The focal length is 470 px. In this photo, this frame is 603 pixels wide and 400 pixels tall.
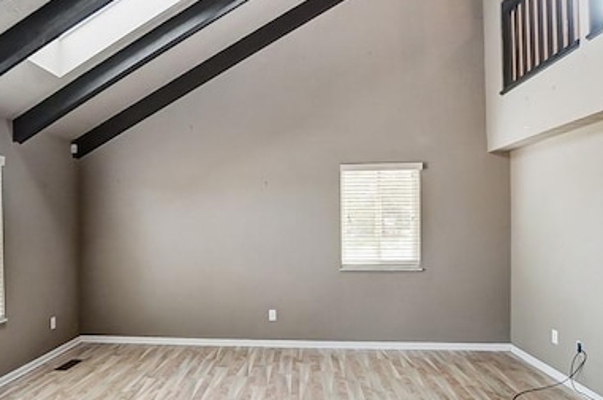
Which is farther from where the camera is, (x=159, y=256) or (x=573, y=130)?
(x=159, y=256)

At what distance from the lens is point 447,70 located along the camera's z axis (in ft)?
17.6

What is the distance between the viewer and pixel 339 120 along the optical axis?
5.33 metres

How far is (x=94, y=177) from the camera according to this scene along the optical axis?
5.29 m

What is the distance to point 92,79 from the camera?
3.96m

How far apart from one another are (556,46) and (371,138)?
1854 mm

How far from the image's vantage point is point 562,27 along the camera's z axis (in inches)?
154

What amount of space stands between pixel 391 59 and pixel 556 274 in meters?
2.64

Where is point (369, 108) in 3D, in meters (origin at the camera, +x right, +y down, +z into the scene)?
(0.70, -0.98, 5.34)

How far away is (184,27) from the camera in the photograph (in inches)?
147

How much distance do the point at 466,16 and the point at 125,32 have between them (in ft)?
11.8

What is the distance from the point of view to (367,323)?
17.2 feet

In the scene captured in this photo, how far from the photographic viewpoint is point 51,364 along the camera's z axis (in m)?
4.40

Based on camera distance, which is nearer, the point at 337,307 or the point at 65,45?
the point at 65,45

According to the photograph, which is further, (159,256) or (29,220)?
(159,256)

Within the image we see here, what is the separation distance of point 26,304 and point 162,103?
8.46ft

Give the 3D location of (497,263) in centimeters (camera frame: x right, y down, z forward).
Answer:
(201, 67, 531)

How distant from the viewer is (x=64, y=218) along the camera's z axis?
195 inches

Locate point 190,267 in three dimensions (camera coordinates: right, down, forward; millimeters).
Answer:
(-1277, 779, 5263)

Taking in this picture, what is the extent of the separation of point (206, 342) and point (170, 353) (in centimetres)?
46

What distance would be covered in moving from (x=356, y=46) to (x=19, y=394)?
15.4ft
